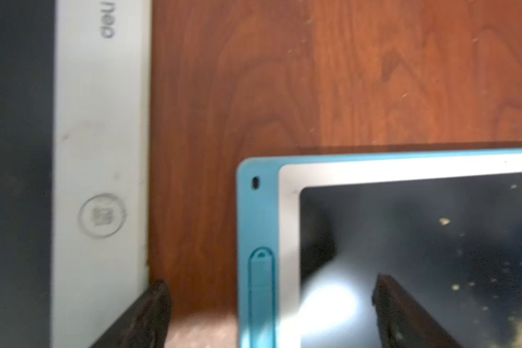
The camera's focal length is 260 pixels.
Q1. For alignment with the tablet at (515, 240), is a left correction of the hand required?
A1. No.

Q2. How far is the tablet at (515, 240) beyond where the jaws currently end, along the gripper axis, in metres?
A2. 0.038

